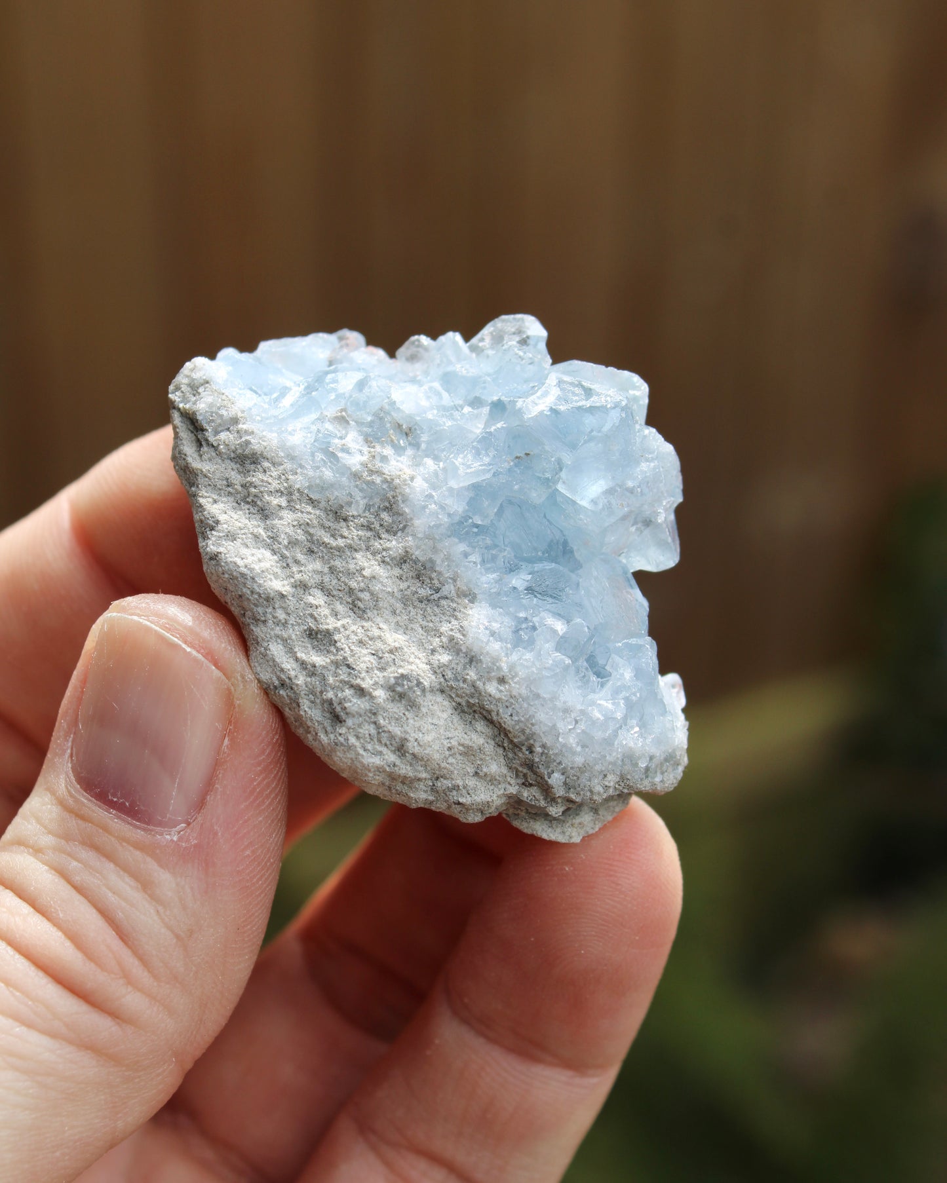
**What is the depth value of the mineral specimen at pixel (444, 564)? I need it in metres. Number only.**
0.117

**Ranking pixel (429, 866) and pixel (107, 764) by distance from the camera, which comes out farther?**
pixel (429, 866)

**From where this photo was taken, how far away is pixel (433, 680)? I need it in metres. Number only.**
0.115

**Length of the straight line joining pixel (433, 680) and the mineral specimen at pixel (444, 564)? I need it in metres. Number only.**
0.008

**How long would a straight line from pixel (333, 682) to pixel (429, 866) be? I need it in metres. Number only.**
0.046

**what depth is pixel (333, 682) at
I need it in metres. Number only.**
0.115

